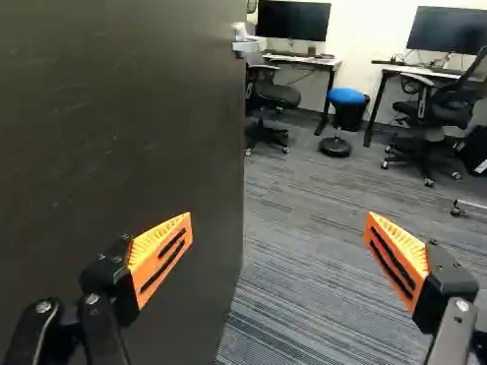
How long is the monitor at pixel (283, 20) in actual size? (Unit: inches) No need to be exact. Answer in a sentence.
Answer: Based on the photo, the length of the monitor at pixel (283, 20) is estimated at 31 inches.
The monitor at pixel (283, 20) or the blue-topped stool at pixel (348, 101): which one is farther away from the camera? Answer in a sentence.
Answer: Between the monitor at pixel (283, 20) and the blue-topped stool at pixel (348, 101), the object deeper in the scene is the monitor.
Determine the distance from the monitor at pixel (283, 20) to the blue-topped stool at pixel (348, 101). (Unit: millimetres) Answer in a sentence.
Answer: The segment joining the monitor at pixel (283, 20) and the blue-topped stool at pixel (348, 101) has a length of 1364 millimetres.
